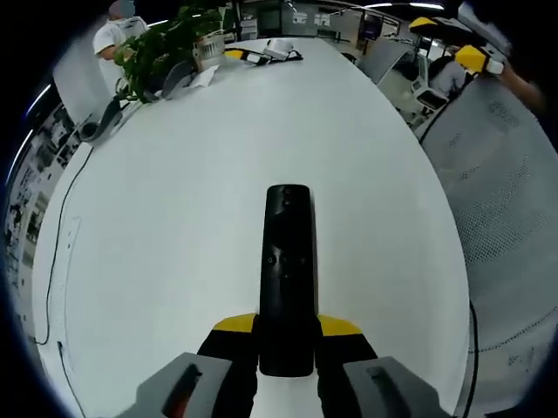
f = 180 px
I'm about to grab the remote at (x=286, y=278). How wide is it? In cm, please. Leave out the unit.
3.7

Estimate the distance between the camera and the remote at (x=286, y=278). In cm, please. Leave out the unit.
11.4

